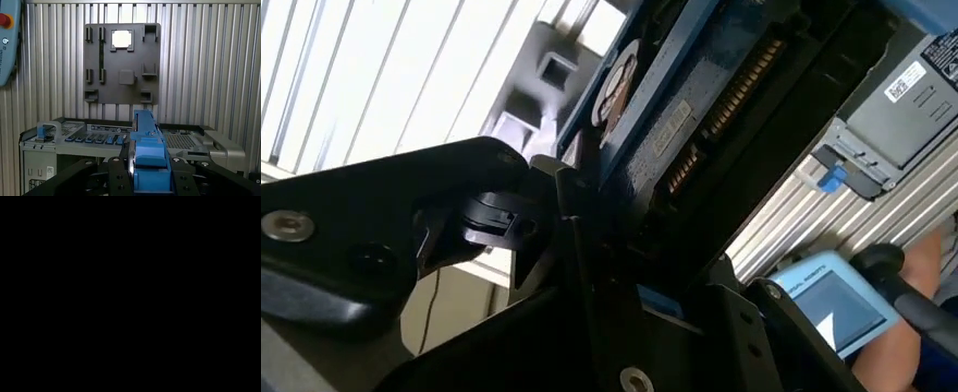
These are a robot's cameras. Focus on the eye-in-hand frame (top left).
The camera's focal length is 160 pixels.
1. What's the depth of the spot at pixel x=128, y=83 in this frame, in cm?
around 30.4 cm
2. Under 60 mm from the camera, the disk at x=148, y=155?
nope
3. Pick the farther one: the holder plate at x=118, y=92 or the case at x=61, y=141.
the holder plate
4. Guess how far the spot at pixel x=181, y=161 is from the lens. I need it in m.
around 0.112 m
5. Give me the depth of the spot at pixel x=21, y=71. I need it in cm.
around 46.4 cm
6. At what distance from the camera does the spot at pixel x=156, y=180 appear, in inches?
around 3.9 in
